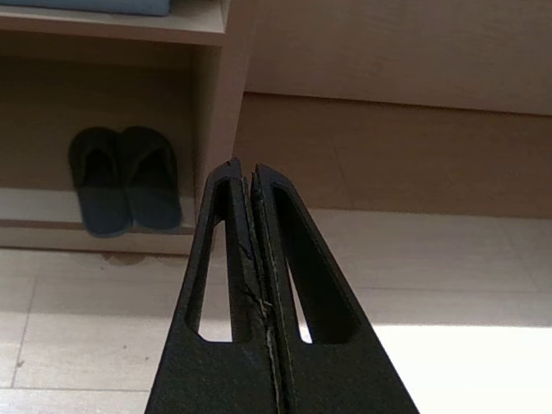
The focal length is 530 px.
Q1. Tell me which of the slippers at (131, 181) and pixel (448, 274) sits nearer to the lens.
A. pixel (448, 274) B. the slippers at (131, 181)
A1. B

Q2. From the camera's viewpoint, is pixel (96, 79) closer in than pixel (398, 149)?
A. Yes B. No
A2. A

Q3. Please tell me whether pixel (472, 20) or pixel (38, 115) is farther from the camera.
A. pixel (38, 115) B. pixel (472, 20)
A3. B

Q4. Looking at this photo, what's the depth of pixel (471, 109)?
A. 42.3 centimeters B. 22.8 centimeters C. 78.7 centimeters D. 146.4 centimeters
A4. D

